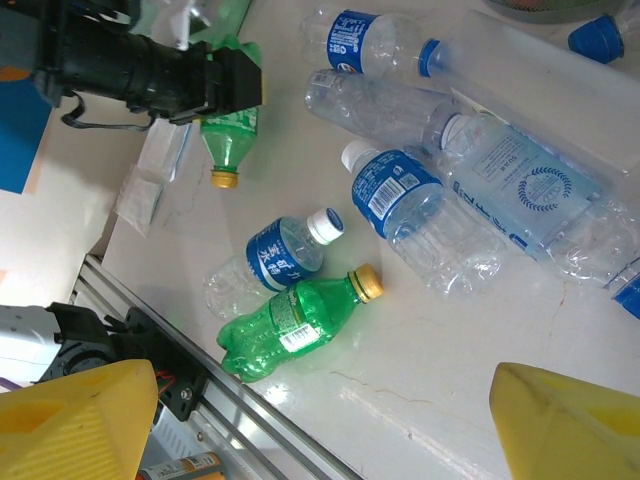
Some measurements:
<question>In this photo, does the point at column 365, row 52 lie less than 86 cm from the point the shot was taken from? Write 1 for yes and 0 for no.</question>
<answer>1</answer>
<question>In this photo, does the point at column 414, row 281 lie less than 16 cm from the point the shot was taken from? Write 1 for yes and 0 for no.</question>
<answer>0</answer>
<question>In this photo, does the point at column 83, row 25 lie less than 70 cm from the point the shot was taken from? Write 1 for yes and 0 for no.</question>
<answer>1</answer>
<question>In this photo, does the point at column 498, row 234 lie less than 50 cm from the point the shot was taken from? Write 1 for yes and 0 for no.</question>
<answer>1</answer>
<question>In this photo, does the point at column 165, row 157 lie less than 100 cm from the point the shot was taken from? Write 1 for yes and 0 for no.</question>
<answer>1</answer>
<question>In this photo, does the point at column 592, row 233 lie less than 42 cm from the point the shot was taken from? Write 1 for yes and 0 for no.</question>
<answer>1</answer>
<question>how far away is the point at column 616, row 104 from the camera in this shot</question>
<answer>23.2 cm.</answer>
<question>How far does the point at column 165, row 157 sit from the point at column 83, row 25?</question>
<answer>33.8 cm.</answer>
